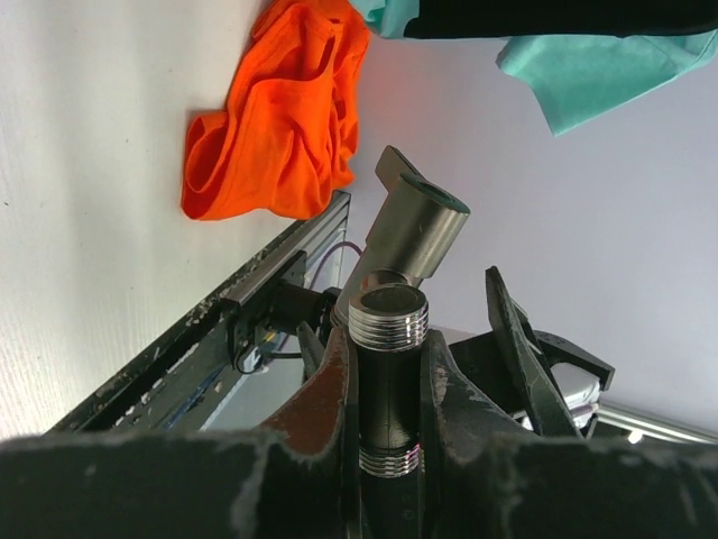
closest to lens, the spot at (158, 115) or the dark threaded pipe near (388, 371) = the dark threaded pipe near (388, 371)
front-most of the spot at (640, 413), the spot at (542, 63) = the spot at (542, 63)
closest to lens, the spot at (269, 298) or the spot at (229, 74) = the spot at (229, 74)
sensor-to-spot at (162, 256) distance = 397 mm
distance camera to the spot at (698, 143) = 651 mm
distance the dark threaded pipe near (388, 371) to the spot at (542, 63) = 507 mm
